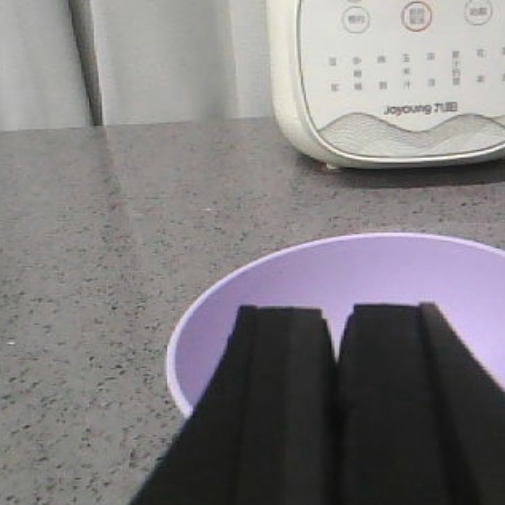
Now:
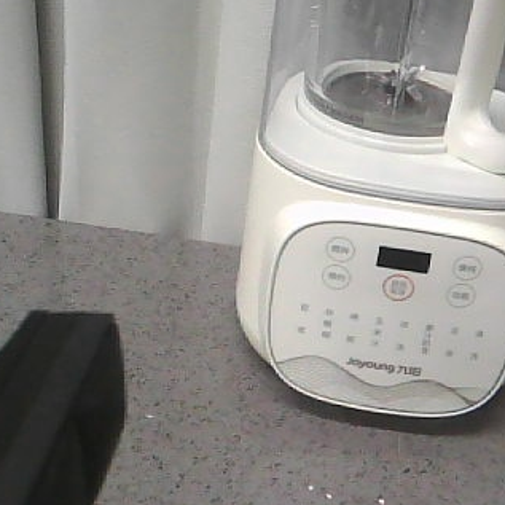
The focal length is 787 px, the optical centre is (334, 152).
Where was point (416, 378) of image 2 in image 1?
[454, 114]
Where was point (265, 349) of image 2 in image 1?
[305, 122]
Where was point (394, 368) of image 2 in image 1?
[430, 108]
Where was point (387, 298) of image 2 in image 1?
[409, 31]
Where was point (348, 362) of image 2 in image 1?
[385, 112]
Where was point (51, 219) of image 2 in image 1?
[97, 126]
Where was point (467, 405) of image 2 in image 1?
out of view
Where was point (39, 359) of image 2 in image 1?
on the gripper
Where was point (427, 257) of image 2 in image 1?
out of view
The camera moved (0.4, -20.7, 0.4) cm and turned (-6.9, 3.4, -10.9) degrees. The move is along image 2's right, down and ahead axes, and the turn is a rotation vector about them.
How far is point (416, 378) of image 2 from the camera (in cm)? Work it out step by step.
Same point in image 1: (454, 114)
Lens distortion: small
Without the rotation = (454, 114) rotated by (6.9, -3.4, 10.9) degrees = (422, 38)
Shift in y = 38 − 378 = -340 px
Pixels from centre = 38 − 152 = -114 px
Depth = (focal length × move down − pixels from centre × move ahead) ÷ shift = (787 × (-20.7) − (-114) × 0.4) ÷ (-340) = (-16290.9 − (-45.6)) ÷ (-340) = -16245.3 ÷ (-340) = 47.8 cm
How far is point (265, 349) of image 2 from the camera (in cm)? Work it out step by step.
Same point in image 1: (305, 122)
Lens distortion: small
Without the rotation = (305, 122) rotated by (6.9, -3.4, 10.9) degrees = (273, 17)
Shift in y = 17 − 349 = -332 px
Pixels from centre = 17 − 152 = -135 px
Depth = (focal length × move down − pixels from centre × move ahead) ÷ shift = (787 × (-20.7) − (-135) × 0.4) ÷ (-332) = (-16290.9 − (-54)) ÷ (-332) = -16236.9 ÷ (-332) = 48.9 cm
